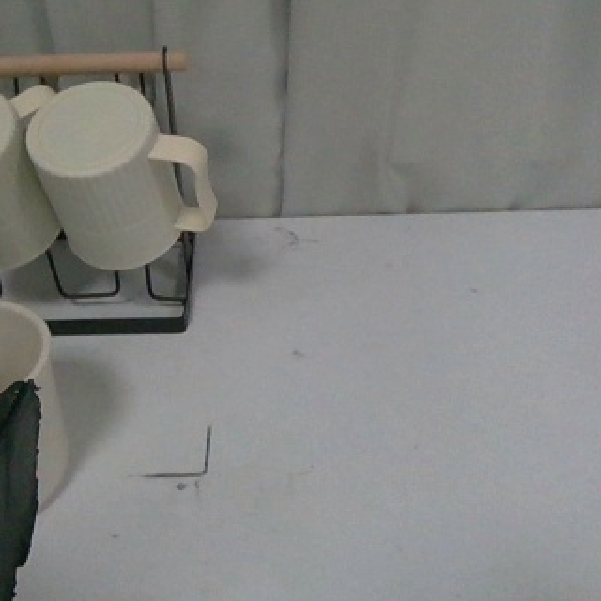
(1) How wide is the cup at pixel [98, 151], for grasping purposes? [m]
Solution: 0.086 m
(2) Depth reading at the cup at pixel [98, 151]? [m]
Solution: 0.414 m
